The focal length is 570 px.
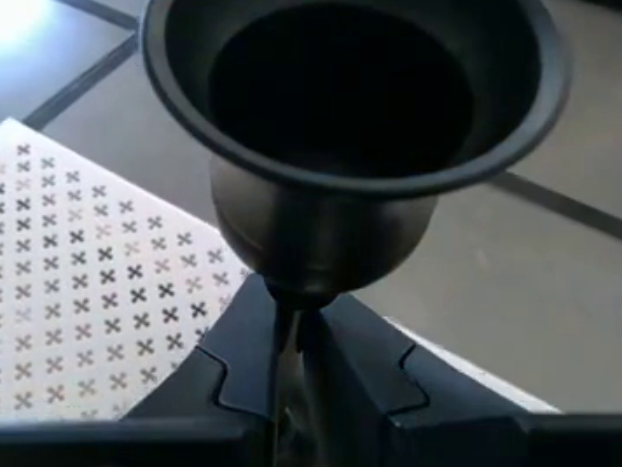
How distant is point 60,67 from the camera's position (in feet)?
5.724

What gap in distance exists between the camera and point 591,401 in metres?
1.296

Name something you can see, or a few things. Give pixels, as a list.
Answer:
- black candle stick holder (350, 90)

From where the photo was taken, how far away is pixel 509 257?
1494 millimetres

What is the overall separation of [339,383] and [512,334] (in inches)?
54.42

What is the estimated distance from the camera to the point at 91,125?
63.26 inches

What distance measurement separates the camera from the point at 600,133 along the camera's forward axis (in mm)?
1804

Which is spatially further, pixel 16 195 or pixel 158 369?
pixel 16 195

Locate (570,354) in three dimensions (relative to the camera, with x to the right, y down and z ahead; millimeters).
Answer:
(576, 269, 1357)

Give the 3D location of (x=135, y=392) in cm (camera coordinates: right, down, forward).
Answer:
(-6.5, 5.8, 20.4)

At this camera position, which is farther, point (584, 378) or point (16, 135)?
point (584, 378)

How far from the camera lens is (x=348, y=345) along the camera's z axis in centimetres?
7.8

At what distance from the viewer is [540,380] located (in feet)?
4.297

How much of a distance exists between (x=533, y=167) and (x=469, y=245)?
0.373 m

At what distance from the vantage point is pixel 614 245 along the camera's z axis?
1556 mm

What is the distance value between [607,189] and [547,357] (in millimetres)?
594

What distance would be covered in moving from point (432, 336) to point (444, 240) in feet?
0.917

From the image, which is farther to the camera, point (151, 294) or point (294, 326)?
point (151, 294)
